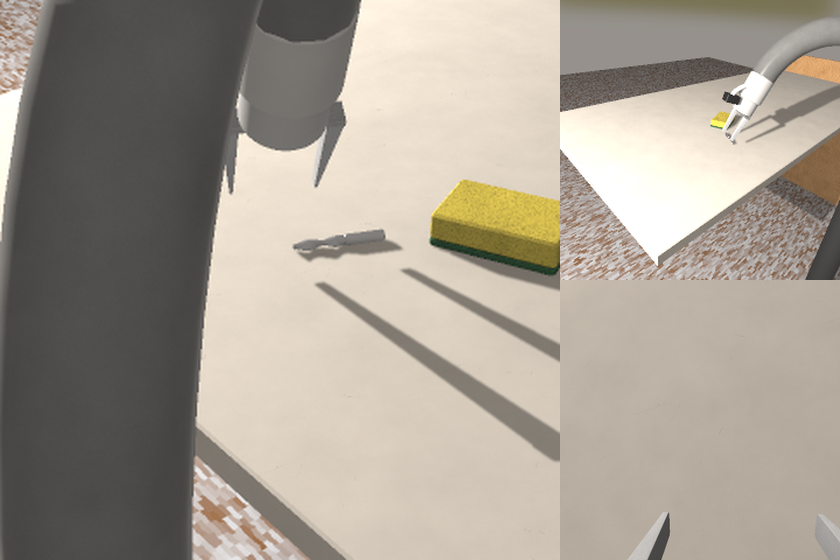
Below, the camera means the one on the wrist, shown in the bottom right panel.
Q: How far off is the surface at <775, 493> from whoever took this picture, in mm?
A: About 140 mm.
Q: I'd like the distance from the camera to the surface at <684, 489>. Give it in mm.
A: Approximately 147 mm.
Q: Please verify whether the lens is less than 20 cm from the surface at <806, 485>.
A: yes
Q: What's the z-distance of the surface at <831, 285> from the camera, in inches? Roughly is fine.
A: It's about 7 in away.
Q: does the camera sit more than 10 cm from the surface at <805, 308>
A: yes
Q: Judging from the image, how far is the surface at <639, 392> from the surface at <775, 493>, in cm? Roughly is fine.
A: I get 11 cm.
